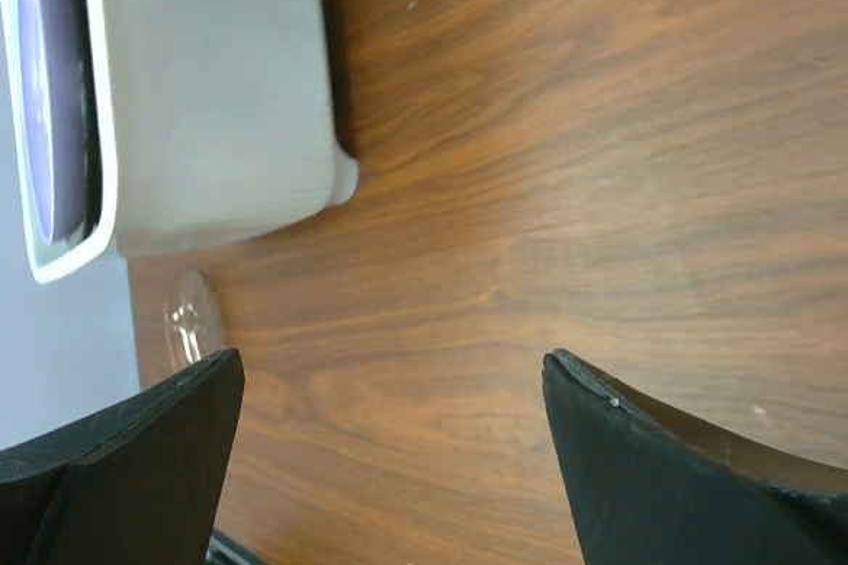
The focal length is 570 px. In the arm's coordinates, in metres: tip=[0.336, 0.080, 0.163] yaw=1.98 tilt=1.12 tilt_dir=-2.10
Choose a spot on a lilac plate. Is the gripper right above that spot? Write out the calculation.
Lilac plate: pixel (50, 48)
Spot straight below the gripper: (663, 316)
Gap right in the image ~ -0.237 m
Gap up in the image ~ 0.134 m
Image right, in the arm's axes = (cos(yaw), sin(yaw)) = (cos(1.98), sin(1.98)) = (-0.398, 0.917)
Image up, in the arm's axes = (-sin(yaw), cos(yaw)) = (-0.917, -0.398)
Move = gap right * image right + gap up * image up = -0.237 * (-0.398, 0.917) + 0.134 * (-0.917, -0.398) = (-0.029, -0.271) m
Goal = tip + move = (0.336, 0.080) + (-0.029, -0.271) = (0.307, -0.191) m
Length of the move = sqrt((-0.029)**2 + (-0.271)**2) = 0.273 m
Lined up (within 0.02 m)? 0.273 >= 0.02, so no
